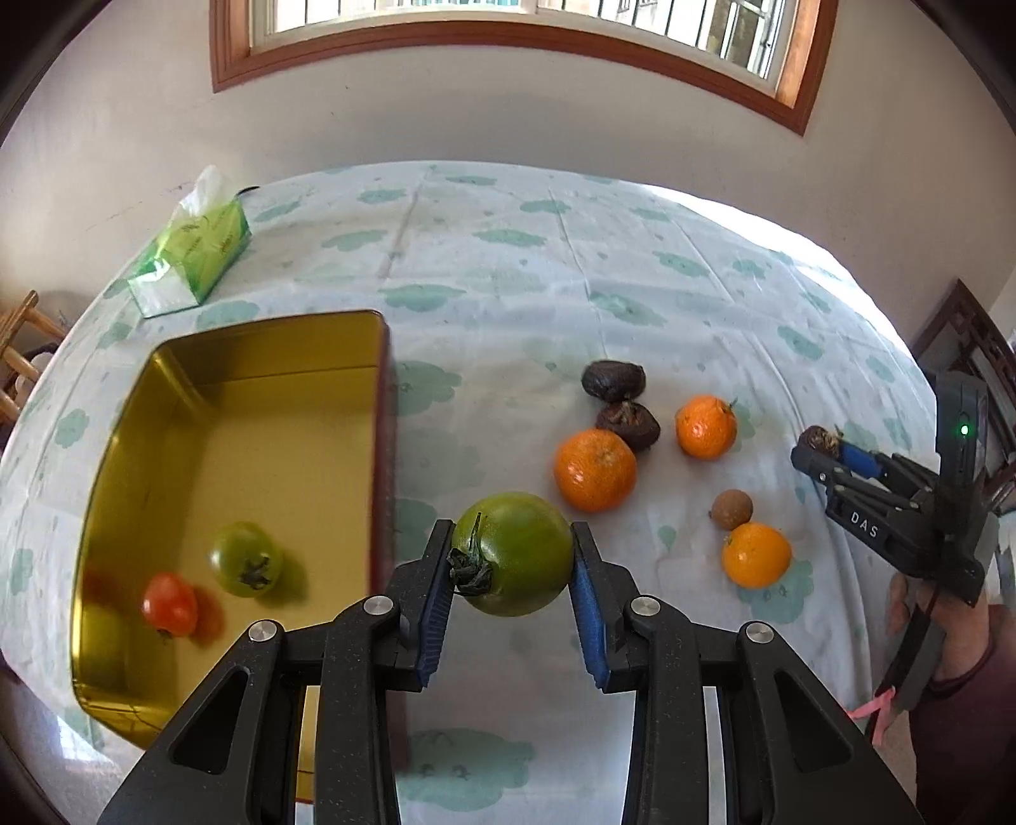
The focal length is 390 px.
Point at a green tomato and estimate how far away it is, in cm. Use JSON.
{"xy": [513, 554], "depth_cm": 9.6}
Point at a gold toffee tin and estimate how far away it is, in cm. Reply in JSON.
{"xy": [254, 356], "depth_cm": 21.0}
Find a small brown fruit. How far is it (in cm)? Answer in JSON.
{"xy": [732, 509], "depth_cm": 18.5}
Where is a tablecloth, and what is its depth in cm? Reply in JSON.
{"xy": [508, 267], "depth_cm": 32.2}
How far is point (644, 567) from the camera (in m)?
0.18
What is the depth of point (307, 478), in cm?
19.3
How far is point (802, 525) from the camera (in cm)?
20.2
